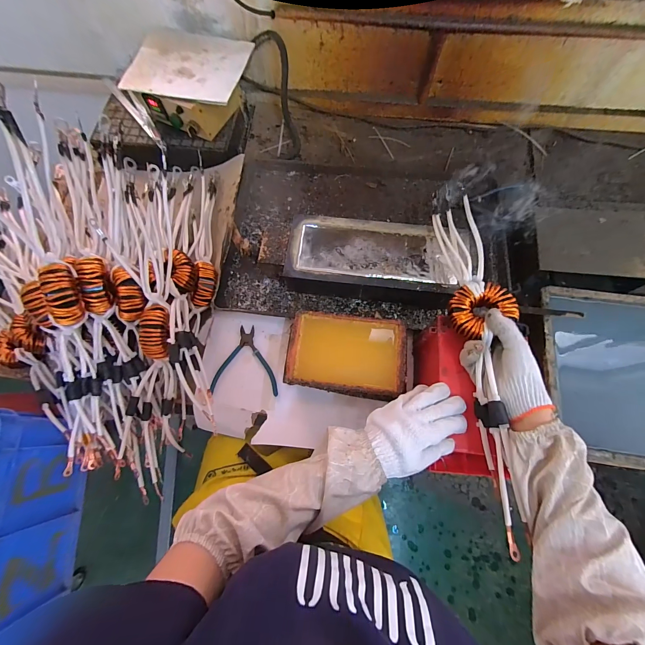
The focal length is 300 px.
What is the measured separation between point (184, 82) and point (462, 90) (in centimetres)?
64.8

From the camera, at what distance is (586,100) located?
0.72 meters

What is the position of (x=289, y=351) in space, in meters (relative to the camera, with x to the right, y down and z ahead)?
(-0.058, 0.051, 0.526)

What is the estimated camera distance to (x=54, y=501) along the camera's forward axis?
52.1 cm

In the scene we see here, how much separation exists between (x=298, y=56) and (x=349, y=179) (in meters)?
0.32

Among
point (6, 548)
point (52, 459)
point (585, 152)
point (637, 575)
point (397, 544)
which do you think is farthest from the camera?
point (397, 544)

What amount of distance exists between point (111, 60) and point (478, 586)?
6.518 ft

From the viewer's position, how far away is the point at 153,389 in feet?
1.76

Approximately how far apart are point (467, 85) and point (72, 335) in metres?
0.98

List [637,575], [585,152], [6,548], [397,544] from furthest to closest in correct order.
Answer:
[397,544]
[585,152]
[6,548]
[637,575]

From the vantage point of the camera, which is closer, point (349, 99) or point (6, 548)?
point (6, 548)

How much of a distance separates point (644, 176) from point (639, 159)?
5.4cm

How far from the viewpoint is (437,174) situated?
0.73 metres

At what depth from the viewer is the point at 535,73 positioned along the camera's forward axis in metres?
0.69

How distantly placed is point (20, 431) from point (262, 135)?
2.608ft

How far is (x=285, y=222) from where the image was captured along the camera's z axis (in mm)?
679

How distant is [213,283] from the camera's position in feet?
1.93

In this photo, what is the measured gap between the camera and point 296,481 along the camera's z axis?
35.8 centimetres

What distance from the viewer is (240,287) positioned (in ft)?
2.07

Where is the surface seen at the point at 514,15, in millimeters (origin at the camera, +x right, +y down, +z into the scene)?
(384, -616, 598)

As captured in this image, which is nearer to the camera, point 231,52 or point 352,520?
point 352,520

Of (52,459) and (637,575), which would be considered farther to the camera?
(52,459)

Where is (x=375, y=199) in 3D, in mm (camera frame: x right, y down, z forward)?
(124, -284, 691)
